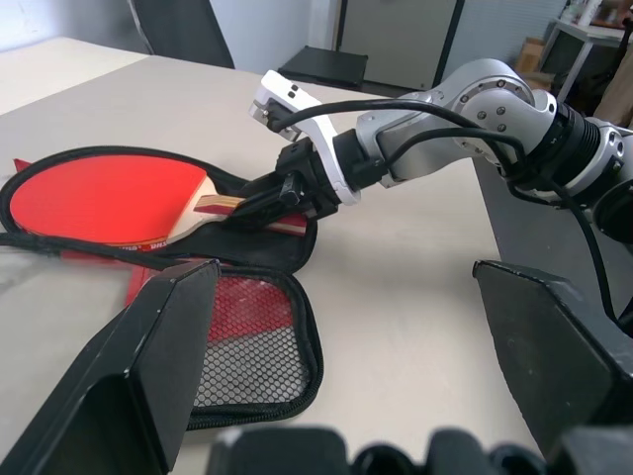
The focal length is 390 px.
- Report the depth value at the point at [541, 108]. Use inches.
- 10.2 inches.
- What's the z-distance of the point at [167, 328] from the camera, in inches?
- 2.7 inches.
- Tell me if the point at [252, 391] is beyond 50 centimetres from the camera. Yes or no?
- No.
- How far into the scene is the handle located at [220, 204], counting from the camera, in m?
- 0.332 metres.
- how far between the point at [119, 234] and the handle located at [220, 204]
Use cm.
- 8.2 centimetres.
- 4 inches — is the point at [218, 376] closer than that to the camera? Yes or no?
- No.
